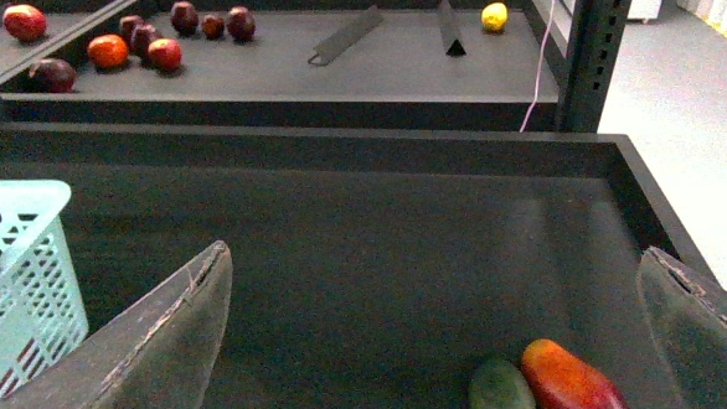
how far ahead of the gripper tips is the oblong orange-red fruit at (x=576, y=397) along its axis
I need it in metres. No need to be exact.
0.20 m

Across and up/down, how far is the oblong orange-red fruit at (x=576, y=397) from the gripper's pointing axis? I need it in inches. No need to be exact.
6 in to the right, then 14 in down

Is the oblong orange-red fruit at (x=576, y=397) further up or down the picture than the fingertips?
down

